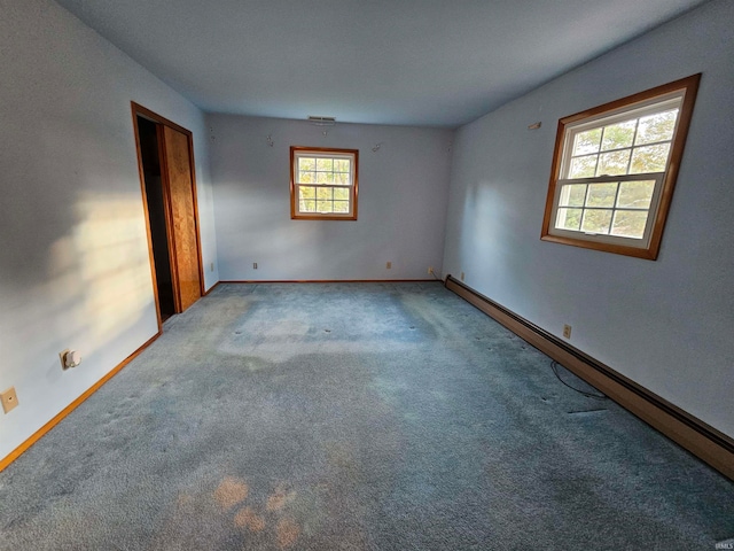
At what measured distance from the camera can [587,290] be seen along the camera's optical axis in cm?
251

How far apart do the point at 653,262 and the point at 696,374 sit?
2.31ft

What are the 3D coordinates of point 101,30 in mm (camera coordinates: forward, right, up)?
(2182, -1883, 1737)

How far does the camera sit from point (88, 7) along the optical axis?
191 cm

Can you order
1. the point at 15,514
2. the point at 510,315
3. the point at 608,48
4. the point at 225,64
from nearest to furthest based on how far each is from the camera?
the point at 15,514, the point at 608,48, the point at 225,64, the point at 510,315

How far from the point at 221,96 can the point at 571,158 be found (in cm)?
375

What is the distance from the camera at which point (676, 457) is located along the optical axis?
5.57 ft

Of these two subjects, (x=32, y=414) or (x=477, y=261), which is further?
(x=477, y=261)

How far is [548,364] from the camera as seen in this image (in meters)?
2.67

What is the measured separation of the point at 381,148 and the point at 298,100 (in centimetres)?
158

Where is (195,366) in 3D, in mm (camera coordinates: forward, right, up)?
(2510, -1399, -744)

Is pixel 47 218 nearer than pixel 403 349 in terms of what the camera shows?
Yes

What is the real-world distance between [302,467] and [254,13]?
2.69 metres

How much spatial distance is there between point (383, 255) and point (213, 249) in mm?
2660

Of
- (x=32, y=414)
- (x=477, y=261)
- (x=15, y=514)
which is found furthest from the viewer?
(x=477, y=261)

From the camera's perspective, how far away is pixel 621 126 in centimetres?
232

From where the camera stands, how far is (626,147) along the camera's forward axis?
2.26 metres

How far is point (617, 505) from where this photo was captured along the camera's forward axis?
1412 millimetres

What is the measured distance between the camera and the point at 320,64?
2.65 m

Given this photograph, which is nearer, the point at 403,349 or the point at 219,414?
the point at 219,414

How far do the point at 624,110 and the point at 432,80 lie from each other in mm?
1567

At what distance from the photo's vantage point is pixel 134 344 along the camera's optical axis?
2.68 meters

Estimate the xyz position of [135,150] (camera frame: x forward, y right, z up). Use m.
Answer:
(2.66, -2.00, 1.08)
